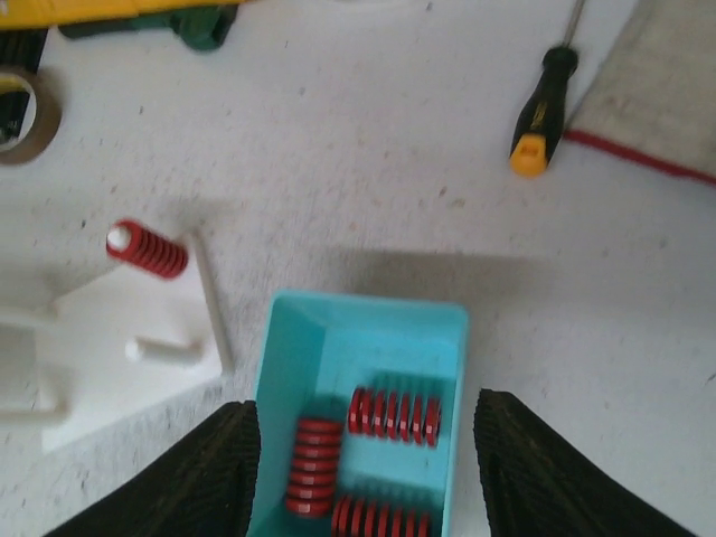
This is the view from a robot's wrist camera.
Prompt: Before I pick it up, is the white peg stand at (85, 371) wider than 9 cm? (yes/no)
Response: Yes.

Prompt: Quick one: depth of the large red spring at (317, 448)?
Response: 25.4 cm.

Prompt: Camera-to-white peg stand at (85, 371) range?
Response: 32.8 cm.

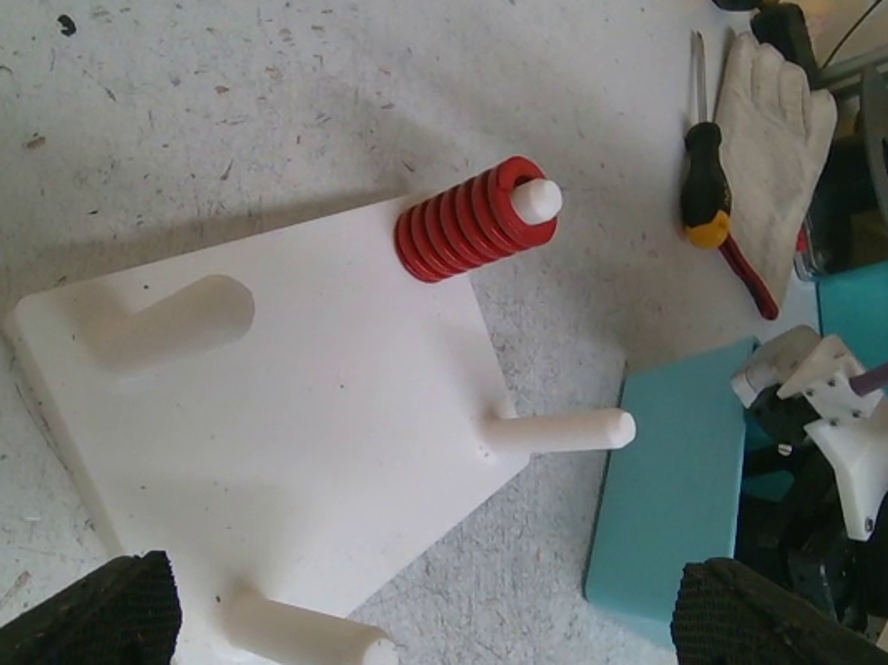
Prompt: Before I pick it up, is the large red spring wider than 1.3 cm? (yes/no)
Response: Yes.

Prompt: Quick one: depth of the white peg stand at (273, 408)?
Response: 19.2 cm.

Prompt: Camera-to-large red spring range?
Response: 21.3 cm.

